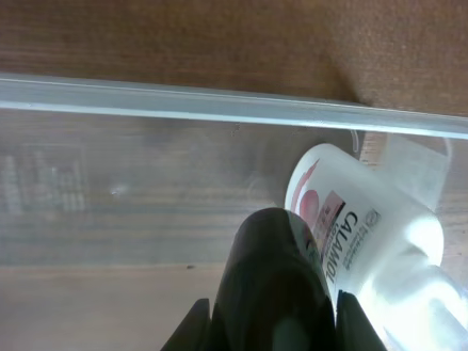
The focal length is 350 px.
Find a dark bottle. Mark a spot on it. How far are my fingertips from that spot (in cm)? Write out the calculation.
Where the fingertips would meet: pixel (253, 317), depth ≈ 9.5 cm
Dark bottle: pixel (272, 330), depth ≈ 7.5 cm
Forward = object depth − fingertip depth = 7.5 − 9.5 = -2.0 cm
Right of the fingertips ≈ 0.4 cm
Down from the fingertips ≈ -0.5 cm
Distance = √(forward² + right² + down²) = √((-2.0)² + 0.4² + (-0.5)²) = 2.1 cm
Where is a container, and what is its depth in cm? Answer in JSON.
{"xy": [94, 181], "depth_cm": 19.7}
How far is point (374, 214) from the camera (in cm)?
13.5
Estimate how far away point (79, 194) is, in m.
0.199
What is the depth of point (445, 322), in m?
0.114
